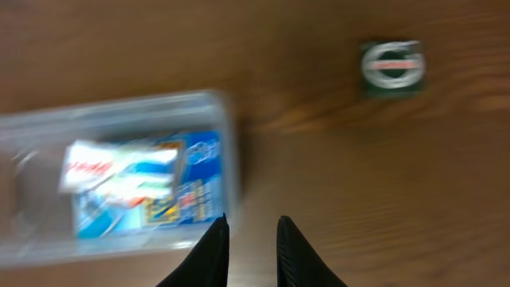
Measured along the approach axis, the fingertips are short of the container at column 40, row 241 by 16.8 cm.
